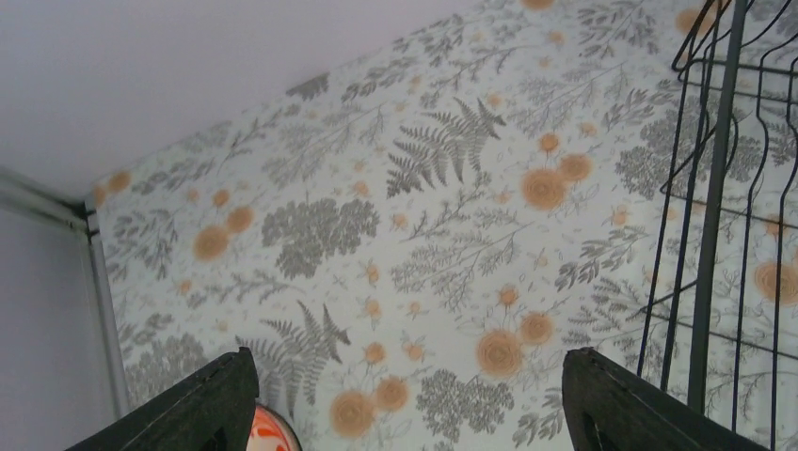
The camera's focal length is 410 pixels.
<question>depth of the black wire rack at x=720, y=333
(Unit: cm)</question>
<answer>35.6</answer>
